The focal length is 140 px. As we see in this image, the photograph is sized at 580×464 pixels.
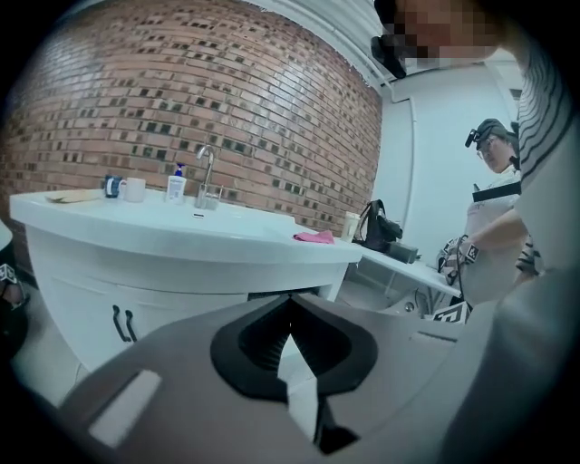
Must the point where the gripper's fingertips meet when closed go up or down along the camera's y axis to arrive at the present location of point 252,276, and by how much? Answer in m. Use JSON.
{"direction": "down", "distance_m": 0.048}

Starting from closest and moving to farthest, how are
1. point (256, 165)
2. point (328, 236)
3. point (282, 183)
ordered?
point (328, 236) → point (256, 165) → point (282, 183)

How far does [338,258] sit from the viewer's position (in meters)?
0.361

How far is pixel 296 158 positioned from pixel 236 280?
0.753 m

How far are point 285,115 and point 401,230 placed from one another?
1010 mm

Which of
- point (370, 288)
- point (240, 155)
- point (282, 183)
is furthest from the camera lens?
point (370, 288)

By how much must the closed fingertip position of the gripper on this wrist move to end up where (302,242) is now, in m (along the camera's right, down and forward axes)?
(0.018, -0.026, 0.189)

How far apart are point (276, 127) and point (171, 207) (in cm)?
66.5

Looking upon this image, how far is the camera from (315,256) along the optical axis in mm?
313

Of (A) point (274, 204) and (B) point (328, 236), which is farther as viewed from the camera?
(A) point (274, 204)

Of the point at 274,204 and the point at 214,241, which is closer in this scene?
the point at 214,241

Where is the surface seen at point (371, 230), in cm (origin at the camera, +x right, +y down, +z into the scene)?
(52.1, 0.3, 81.0)

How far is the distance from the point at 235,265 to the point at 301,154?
77.0 centimetres

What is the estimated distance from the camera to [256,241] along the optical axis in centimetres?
23.0

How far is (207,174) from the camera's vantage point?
0.503 metres

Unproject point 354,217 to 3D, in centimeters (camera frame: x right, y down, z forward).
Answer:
(37.3, -7.6, 74.8)

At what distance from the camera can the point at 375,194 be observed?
4.074 feet

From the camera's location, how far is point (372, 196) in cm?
126.7

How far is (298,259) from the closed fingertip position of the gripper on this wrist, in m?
0.180

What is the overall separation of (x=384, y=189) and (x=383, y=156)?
0.383m

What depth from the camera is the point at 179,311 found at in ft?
0.723

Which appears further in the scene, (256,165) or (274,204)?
(274,204)

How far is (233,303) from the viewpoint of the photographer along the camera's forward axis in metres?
0.279

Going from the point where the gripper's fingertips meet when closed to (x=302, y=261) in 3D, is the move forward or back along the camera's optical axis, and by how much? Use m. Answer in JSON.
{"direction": "forward", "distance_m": 0.186}

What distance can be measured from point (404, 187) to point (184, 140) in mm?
1610

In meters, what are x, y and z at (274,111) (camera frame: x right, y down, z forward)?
(-0.091, -0.670, 0.622)

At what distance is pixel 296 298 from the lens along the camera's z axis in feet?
0.319
